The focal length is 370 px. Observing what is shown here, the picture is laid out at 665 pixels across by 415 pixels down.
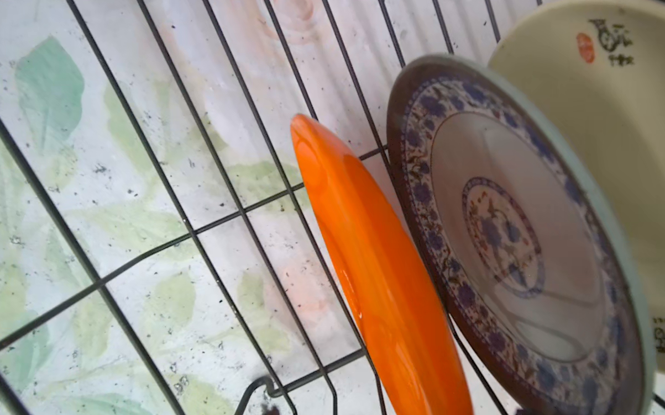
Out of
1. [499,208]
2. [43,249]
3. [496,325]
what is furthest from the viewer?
[43,249]

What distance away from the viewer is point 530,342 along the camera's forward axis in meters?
0.144

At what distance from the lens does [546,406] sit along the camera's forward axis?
140 mm

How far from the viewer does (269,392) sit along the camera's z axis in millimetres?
248

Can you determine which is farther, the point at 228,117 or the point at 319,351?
the point at 319,351

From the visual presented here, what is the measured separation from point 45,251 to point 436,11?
0.813ft

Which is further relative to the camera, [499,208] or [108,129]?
[108,129]

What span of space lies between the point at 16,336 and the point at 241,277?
0.126 metres

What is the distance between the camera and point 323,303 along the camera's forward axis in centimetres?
23.7

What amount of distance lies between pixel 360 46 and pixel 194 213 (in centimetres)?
12.8

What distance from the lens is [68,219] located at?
0.231 metres

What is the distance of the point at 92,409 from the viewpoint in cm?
25.1

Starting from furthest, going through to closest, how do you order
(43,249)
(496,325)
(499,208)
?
1. (43,249)
2. (496,325)
3. (499,208)

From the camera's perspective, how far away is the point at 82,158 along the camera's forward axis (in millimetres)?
225

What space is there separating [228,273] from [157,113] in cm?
9.1

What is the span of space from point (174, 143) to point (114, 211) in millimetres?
49

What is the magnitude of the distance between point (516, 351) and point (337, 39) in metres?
0.175

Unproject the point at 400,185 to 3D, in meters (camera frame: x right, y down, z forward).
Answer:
(0.039, -0.011, 0.205)

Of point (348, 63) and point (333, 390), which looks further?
point (333, 390)

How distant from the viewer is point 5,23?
215 mm

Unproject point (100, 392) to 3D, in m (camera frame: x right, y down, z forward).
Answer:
(-0.136, 0.105, 0.249)

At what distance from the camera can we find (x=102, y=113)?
0.221m

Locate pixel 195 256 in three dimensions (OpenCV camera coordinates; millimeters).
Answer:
(-76, 28, 234)
